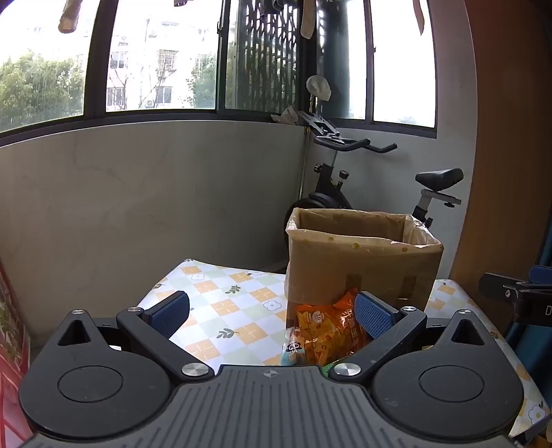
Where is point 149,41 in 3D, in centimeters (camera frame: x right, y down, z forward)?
(-66.6, -104.7, 103.1)

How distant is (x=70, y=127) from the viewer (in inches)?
34.82

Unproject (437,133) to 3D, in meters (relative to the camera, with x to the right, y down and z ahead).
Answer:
(0.914, -0.537, 1.133)

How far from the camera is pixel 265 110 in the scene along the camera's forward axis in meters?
1.72

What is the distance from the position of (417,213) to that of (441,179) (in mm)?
229

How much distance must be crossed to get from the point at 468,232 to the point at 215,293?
79.3 centimetres

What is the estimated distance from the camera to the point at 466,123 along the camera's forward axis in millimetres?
982

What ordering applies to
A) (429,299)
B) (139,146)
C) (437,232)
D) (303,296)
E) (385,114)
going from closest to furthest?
(303,296) → (429,299) → (139,146) → (437,232) → (385,114)

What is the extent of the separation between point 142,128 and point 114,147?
6.58 inches

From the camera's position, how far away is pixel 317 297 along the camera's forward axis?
465 mm

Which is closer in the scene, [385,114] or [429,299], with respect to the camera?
[429,299]

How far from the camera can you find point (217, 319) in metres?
0.56

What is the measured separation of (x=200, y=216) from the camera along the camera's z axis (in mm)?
1431

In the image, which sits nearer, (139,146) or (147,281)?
(139,146)

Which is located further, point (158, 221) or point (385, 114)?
point (385, 114)

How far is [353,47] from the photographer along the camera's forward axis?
150.4cm

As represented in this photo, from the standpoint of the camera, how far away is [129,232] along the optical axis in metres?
1.16

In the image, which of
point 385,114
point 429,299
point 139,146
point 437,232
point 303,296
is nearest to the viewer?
point 303,296

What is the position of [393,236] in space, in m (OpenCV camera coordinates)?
(0.300, 0.011, 0.588)

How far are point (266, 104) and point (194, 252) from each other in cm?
115.3

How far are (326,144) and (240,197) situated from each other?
0.65 m

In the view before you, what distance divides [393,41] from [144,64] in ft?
5.12

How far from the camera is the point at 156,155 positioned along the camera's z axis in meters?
1.15
